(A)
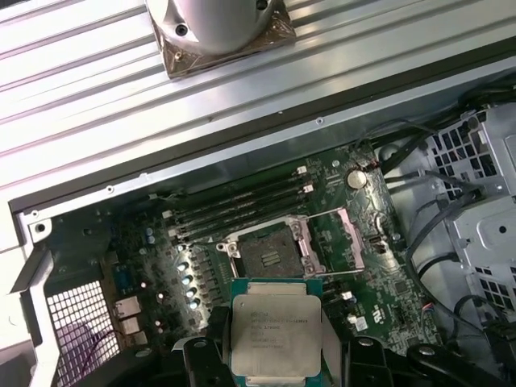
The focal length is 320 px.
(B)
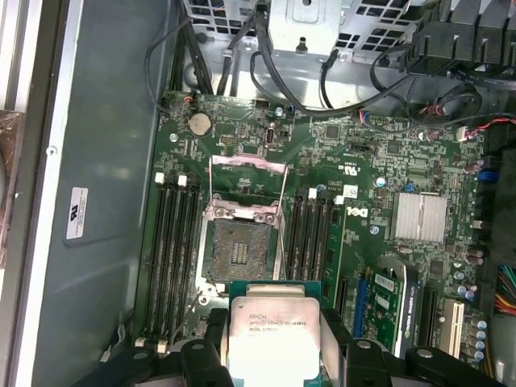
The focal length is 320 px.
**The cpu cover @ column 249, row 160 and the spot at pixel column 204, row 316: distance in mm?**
148 millimetres

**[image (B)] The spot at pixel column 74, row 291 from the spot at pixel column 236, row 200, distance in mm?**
148 millimetres

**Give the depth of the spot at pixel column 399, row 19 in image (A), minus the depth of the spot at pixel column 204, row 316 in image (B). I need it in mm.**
84 millimetres

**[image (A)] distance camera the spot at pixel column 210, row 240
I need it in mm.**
343 millimetres

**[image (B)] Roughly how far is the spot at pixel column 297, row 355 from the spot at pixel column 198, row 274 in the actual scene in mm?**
159 millimetres

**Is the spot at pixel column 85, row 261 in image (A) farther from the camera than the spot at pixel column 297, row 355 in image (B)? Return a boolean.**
true

